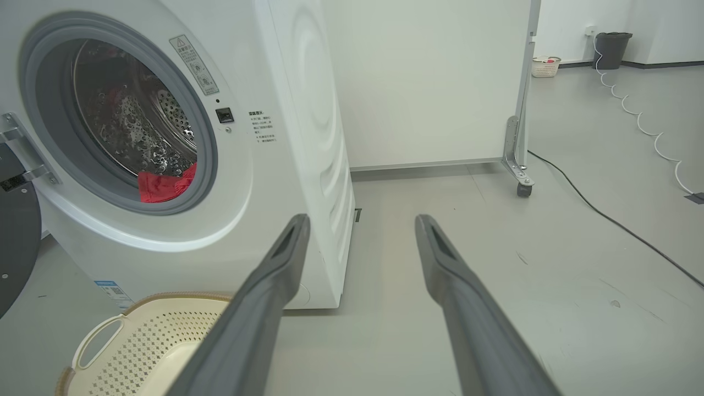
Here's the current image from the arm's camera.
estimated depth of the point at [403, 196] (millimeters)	976
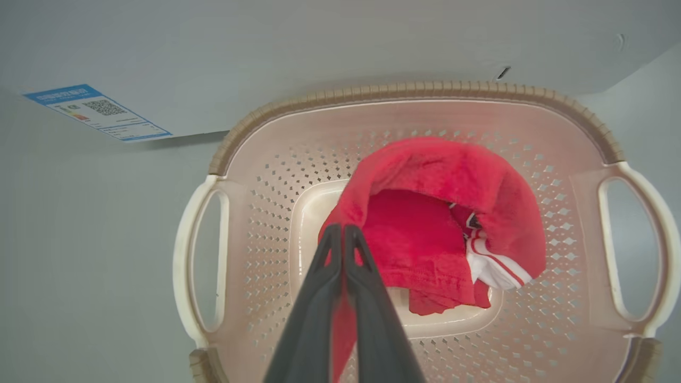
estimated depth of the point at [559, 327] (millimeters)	191
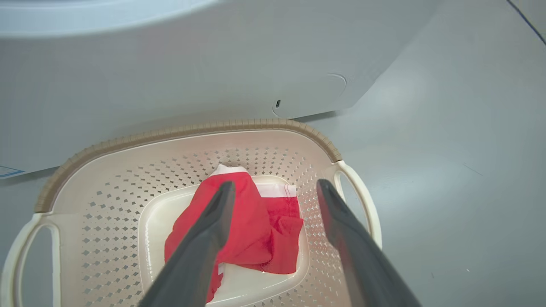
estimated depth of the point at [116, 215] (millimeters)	244
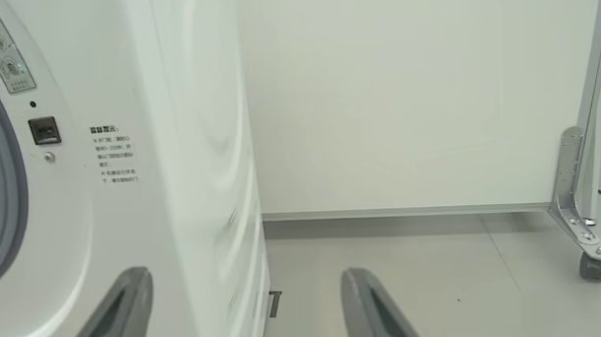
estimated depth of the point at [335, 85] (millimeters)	921
